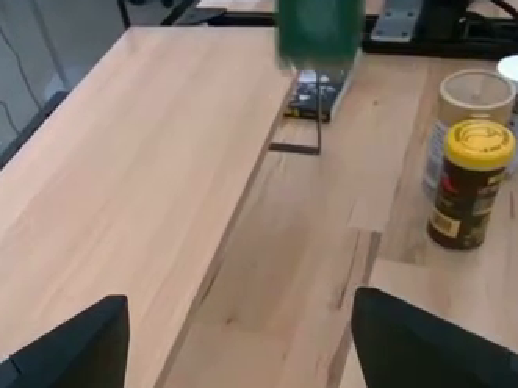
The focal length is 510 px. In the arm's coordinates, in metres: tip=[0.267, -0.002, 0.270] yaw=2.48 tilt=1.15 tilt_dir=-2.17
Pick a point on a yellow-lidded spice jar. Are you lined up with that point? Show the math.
Yellow-lidded spice jar: at (478, 140)
Where the gripper would land if it went straight down: below the picture
Offset right in the picture ≈ 0.184 m
Offset up in the picture ≈ 0.256 m
Picture right, in the arm's axes = (cos(yaw), sin(yaw)) = (cos(2.48), sin(2.48)) = (-0.789, 0.614)
Picture up, in the arm's axes = (-sin(yaw), cos(yaw)) = (-0.614, -0.789)
Move = offset right × picture right + offset up × picture up = 0.184 × (-0.789, 0.614) + 0.256 × (-0.614, -0.789) = (-0.302, -0.089) m
Goal = tip + move = (0.267, -0.002) + (-0.302, -0.089) = (-0.035, -0.091) m
Distance to move = √((-0.302)² + (-0.089)²) = 0.315 m
Lined up (within 0.02 m)? 0.315 ≥ 0.02, so no
